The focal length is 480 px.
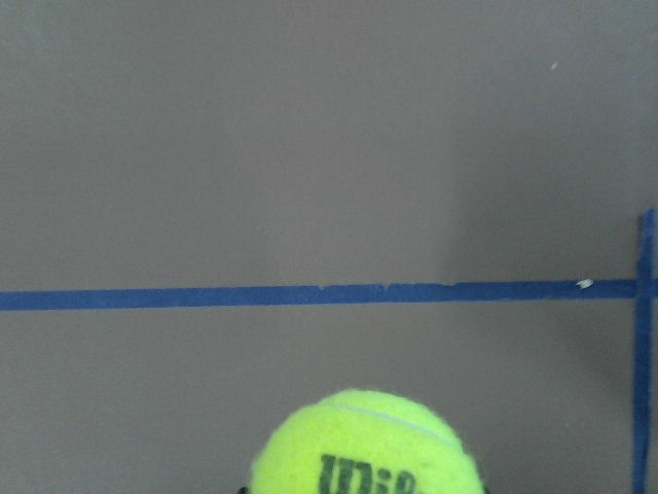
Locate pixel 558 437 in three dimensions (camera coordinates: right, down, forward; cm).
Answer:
(12.0, 9.9, 24.9)

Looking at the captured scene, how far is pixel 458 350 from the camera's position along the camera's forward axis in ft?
0.811

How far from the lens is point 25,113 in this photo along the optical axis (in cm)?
24.5

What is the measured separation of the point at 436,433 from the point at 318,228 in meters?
0.135

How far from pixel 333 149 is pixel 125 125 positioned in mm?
107

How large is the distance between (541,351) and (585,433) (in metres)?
0.050

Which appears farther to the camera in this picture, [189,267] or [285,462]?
[189,267]

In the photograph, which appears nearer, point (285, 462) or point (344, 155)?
point (285, 462)

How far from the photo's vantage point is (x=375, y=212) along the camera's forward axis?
24.5cm

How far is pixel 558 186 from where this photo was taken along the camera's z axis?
244 millimetres

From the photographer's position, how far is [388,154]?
244 mm

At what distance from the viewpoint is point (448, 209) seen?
0.802 feet

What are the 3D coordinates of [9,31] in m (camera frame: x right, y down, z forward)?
(-0.164, -0.111, 0.243)

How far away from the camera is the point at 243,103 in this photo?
243mm

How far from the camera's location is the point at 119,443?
252mm

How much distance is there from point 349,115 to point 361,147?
1.7cm

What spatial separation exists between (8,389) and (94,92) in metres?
0.163

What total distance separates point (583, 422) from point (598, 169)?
131 mm

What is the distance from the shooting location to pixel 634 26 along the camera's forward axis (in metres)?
0.239

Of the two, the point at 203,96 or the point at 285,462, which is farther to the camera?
the point at 203,96

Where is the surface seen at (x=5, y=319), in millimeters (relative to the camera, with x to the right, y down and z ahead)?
(-170, 37, 250)
